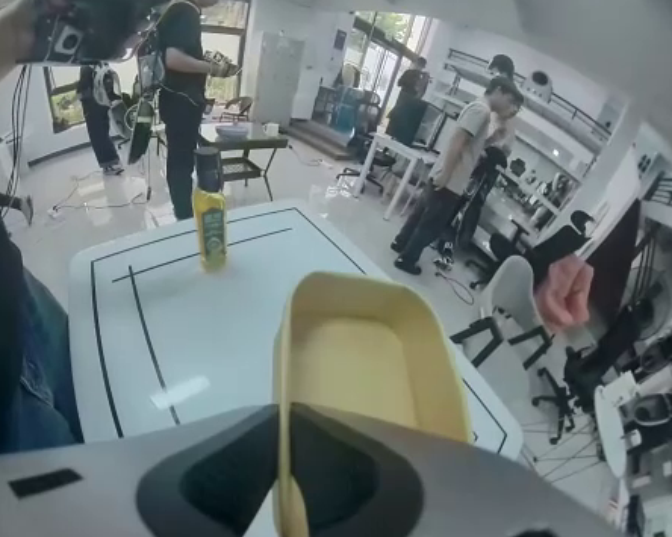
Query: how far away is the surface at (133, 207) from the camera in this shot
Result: about 160.5 cm
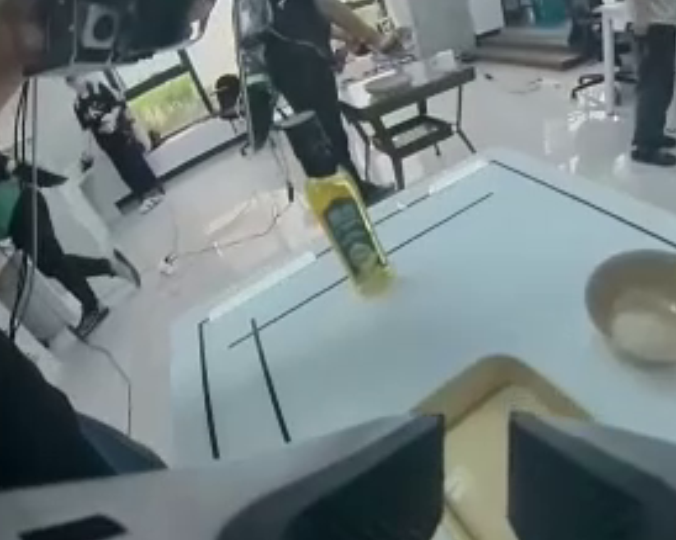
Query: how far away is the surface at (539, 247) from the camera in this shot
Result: about 37.6 cm
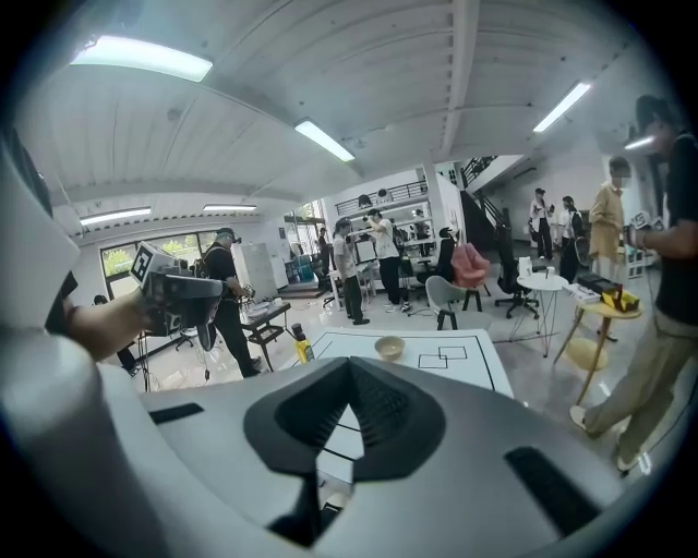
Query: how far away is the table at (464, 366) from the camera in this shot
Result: about 42.7 cm
